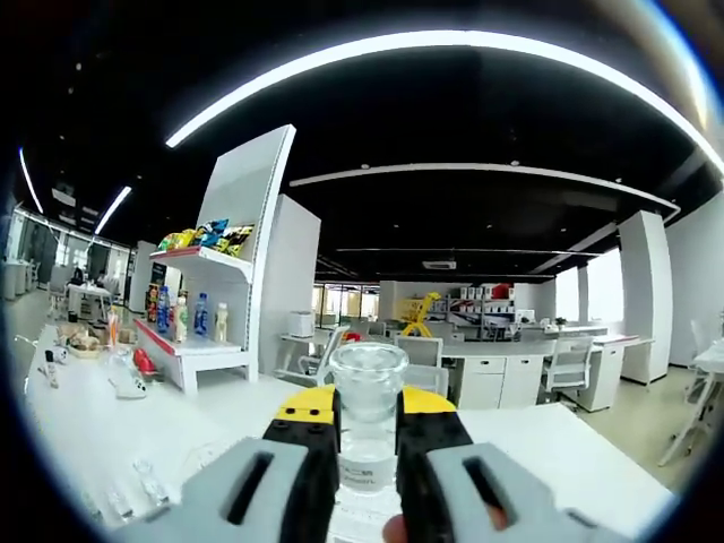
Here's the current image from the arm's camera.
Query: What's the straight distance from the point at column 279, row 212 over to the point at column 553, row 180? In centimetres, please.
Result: Somewhere around 354.9 centimetres.
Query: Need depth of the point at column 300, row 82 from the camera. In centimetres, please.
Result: Around 154.2 centimetres.
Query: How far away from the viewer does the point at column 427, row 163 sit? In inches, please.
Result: 94.8 inches from the camera.
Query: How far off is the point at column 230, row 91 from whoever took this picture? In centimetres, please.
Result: Somewhere near 117.8 centimetres.
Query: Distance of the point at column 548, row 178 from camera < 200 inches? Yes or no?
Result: yes
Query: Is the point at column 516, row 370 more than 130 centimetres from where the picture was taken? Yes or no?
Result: yes
